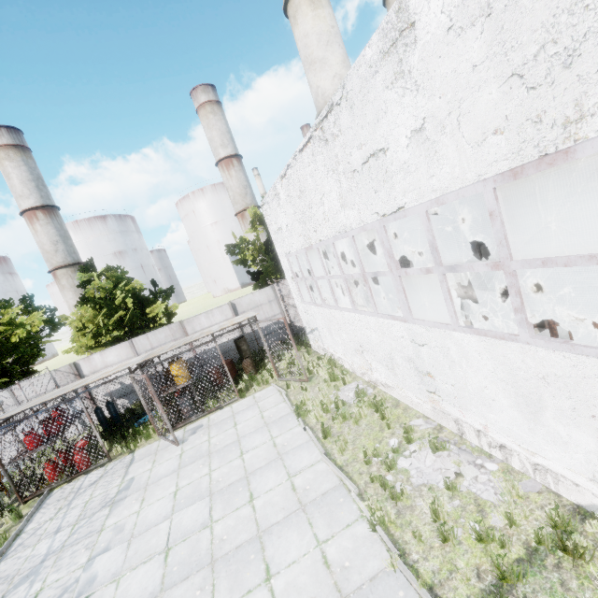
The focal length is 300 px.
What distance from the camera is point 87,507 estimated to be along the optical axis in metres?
9.23

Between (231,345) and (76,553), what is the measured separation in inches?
452

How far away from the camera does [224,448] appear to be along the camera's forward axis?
9711mm

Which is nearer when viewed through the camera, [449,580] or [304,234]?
[449,580]

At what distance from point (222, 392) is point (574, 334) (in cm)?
1350

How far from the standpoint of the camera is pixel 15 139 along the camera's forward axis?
51.7 metres

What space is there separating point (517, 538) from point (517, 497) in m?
0.70

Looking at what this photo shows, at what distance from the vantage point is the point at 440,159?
459 cm

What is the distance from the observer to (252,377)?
47.6ft

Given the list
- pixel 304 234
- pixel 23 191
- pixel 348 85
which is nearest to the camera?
pixel 348 85

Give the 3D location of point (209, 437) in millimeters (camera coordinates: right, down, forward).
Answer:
(-3213, 4996, 10766)

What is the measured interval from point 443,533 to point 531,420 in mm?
2289

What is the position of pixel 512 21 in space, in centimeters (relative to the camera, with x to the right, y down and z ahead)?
(226, -294, 317)

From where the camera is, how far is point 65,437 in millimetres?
14195

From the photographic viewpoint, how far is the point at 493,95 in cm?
359

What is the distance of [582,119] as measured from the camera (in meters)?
2.96

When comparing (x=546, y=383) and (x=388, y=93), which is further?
(x=388, y=93)

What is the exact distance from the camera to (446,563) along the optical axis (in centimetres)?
452

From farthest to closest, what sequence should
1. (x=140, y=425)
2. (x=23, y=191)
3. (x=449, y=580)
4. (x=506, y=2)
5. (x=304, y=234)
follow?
(x=23, y=191) > (x=140, y=425) > (x=304, y=234) > (x=449, y=580) > (x=506, y=2)

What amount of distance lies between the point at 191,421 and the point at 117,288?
35.0 ft

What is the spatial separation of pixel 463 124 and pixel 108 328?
1957 centimetres

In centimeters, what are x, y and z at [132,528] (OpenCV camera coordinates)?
(-427, 587, 766)

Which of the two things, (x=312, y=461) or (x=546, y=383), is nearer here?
(x=546, y=383)
